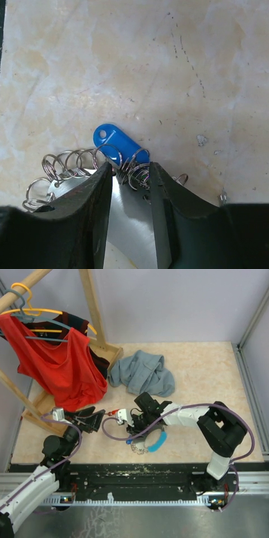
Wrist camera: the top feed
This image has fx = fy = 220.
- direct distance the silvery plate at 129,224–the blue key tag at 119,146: 64 millimetres
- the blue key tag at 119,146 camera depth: 166 millimetres
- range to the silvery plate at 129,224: 174 millimetres
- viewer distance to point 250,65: 160 millimetres
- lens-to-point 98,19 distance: 166 millimetres
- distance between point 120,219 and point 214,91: 123 millimetres
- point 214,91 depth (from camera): 163 millimetres
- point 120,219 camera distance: 174 millimetres
